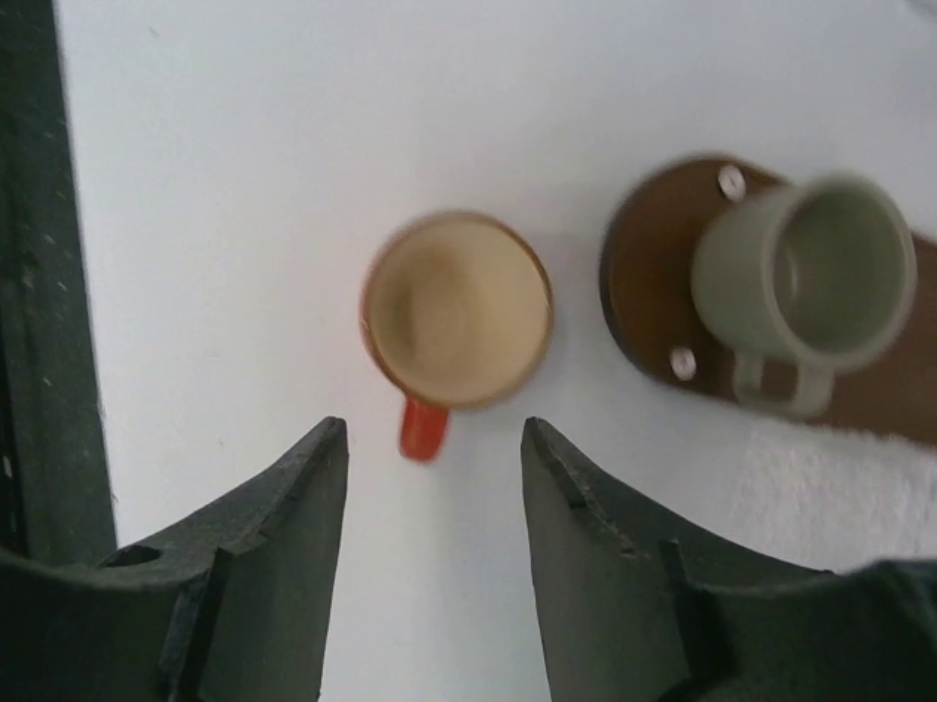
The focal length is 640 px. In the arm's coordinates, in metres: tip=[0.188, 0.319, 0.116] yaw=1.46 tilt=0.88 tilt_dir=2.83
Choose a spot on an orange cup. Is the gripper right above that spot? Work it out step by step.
Orange cup: pixel (457, 316)
Going straight down, the gripper lands at: (371, 390)
Offset right in the image ≈ 0.033 m
Offset up in the image ≈ 0.030 m
Image right, in the arm's axes = (cos(yaw), sin(yaw)) = (cos(1.46), sin(1.46)) = (0.111, 0.994)
Image up, in the arm's axes = (-sin(yaw), cos(yaw)) = (-0.994, 0.111)
Move = offset right × image right + offset up × image up = 0.033 × (0.111, 0.994) + 0.030 × (-0.994, 0.111) = (-0.026, 0.036) m
New position = tip + move = (0.188, 0.319) + (-0.026, 0.036) = (0.162, 0.355) m
Distance to move = √((-0.026)² + 0.036²) = 0.044 m
Lined up (within 0.02 m)? 0.044 ≥ 0.02, so no
